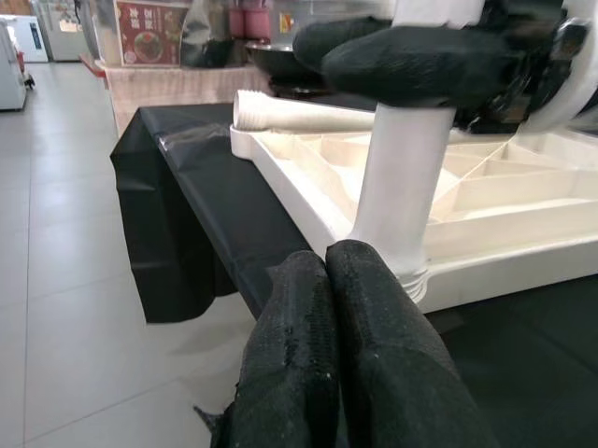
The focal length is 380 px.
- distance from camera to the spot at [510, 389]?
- 0.207 m
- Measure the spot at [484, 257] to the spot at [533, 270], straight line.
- 0.050 m
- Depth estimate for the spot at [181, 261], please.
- 0.858 m
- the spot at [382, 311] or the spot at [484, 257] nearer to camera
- the spot at [382, 311]
